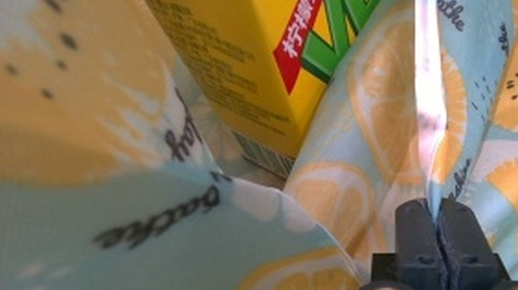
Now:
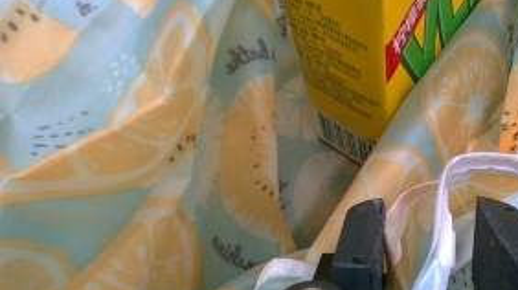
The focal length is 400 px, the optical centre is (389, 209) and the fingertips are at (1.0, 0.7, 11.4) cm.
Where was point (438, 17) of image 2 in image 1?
[343, 3]
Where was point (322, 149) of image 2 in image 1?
[249, 168]
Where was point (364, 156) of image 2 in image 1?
[288, 174]
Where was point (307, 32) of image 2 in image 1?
[185, 41]
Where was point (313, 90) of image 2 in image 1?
[218, 107]
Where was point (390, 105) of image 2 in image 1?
[300, 117]
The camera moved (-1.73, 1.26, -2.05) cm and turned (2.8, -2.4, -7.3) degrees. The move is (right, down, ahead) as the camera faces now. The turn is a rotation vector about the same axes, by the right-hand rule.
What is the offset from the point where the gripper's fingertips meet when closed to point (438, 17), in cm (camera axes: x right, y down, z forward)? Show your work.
In image 1: (343, 3)
Lens distortion: small
With the camera's turn undone = (343, 3) rotated by (-2.8, 2.4, 7.3) degrees = (385, 25)
Parallax in x = 385 - 438 = -53 px
Pixels from centre = 385 - 389 = -4 px
Depth = (focal length · move right - pixels from centre · move ahead) / parallax = (400 · (-1.73) - (-4) · (-2.05)) / (-53) = (-692 - 8.2) / (-53) = -700.2 / (-53) = 13.2 cm
Right of the camera = (x - centre x) · depth / focal length = (438 - 389) · 13.2 / 400 = 1.6 cm
Down from the camera = (y - centre y) · depth / focal length = (17 - 209) · 13.2 / 400 = -6.3 cm
Offset = (right, down, depth) - fingertips = (1.6, -6.3, 13.2) - (1.0, 0.7, 11.4) = (0.6, -7.0, 1.8) cm
If I closed now, would that point be between the fingertips? no
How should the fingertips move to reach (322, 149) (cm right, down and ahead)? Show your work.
In image 1: (249, 168)
Lens distortion: small
With the camera's turn undone = (249, 168) rotated by (-2.8, 2.4, 7.3) degrees = (273, 172)
Parallax in x = 273 - 322 = -49 px
Pixels from centre = 273 - 389 = -116 px
Depth = (focal length · move right - pixels from centre · move ahead) / parallax = (400 · (-1.73) - (-116) · (-2.05)) / (-49) = (-692 - 237.8) / (-49) = -929.8 / (-49) = 19.0 cm
Right of the camera = (x - centre x) · depth / focal length = (322 - 389) · 19.0 / 400 = -3.2 cm
Down from the camera = (y - centre y) · depth / focal length = (149 - 209) · 19.0 / 400 = -2.9 cm
Offset = (right, down, depth) - fingertips = (-3.2, -2.9, 19.0) - (1.0, 0.7, 11.4) = (-4.2, -3.6, 7.6) cm
If I closed now, would that point be between the fingertips? no
